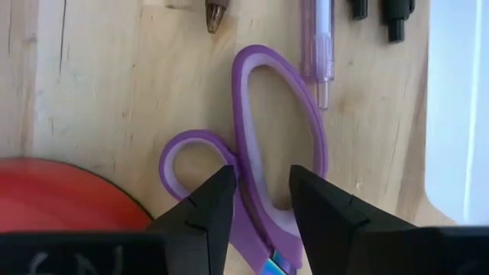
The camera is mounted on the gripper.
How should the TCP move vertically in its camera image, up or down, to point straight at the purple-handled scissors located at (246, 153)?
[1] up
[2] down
1
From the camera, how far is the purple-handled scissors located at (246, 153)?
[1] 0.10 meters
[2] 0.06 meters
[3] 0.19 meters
1
